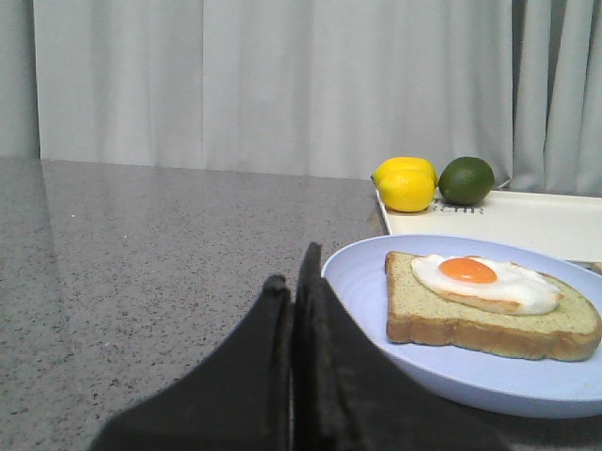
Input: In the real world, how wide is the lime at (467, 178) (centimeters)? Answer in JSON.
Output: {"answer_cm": 7.1}
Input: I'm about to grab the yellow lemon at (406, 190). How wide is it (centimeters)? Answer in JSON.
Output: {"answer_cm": 7.0}
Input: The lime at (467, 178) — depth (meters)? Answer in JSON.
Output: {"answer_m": 0.618}
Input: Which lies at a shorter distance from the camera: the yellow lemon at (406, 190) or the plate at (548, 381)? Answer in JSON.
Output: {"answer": "plate"}
